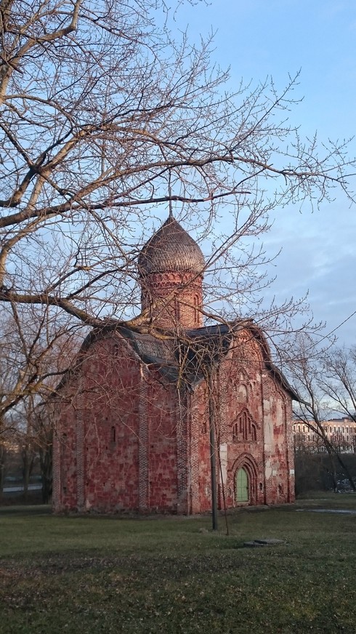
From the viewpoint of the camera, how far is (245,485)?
28500mm

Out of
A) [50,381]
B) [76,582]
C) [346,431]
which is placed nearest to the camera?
[76,582]

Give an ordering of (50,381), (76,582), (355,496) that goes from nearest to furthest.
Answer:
1. (76,582)
2. (50,381)
3. (355,496)

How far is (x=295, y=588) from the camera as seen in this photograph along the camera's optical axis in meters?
8.06

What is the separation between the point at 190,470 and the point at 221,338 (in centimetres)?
1758

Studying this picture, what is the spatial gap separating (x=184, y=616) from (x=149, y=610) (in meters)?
0.44

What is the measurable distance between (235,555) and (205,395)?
3320 mm

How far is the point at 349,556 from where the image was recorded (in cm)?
1072

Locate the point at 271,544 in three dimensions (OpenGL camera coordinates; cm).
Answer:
(181, -441, -1329)

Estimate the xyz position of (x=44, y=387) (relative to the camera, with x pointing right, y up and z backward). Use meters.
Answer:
(-1.72, -0.91, -8.83)

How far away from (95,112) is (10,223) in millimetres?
1643

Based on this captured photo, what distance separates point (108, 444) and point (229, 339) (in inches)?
780

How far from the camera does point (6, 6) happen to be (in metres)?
7.82

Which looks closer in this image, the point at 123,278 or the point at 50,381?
the point at 123,278

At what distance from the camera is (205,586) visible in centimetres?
809

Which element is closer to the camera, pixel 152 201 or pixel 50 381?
pixel 152 201

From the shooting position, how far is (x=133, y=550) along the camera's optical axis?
522 inches

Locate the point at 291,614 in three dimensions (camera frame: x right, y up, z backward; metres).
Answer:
(1.18, -3.07, -7.07)

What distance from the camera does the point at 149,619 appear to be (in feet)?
22.6

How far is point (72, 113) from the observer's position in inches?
311

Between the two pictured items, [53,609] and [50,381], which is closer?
[53,609]

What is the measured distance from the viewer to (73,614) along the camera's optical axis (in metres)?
7.07

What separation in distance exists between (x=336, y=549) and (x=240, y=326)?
576 centimetres
